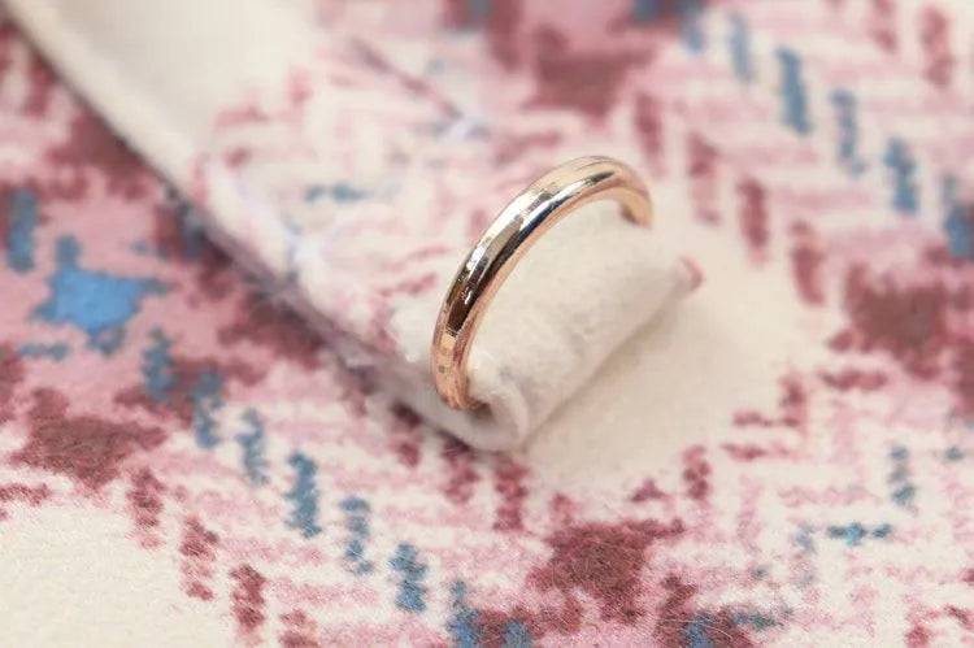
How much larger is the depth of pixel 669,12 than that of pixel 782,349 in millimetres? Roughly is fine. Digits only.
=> 21
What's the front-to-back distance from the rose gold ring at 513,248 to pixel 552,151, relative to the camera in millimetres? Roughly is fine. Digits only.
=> 31
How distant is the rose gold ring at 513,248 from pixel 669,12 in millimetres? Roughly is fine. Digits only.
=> 46
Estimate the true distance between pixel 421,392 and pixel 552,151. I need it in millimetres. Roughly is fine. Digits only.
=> 30
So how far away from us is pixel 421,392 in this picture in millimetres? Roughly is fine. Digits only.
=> 118
